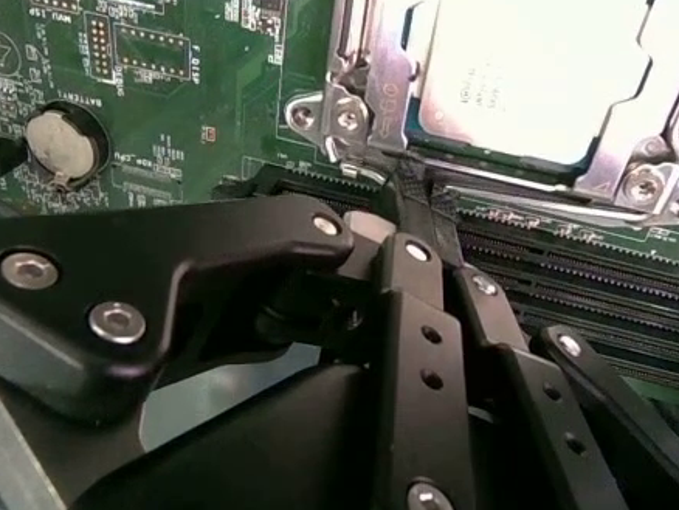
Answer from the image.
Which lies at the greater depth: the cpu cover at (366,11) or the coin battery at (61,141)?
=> coin battery
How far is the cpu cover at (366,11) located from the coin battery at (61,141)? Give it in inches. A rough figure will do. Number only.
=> 4
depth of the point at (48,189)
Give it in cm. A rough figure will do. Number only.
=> 19
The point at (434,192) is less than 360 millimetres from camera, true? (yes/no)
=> Yes
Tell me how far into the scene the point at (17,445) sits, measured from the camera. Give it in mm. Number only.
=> 67
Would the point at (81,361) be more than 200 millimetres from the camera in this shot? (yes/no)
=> No
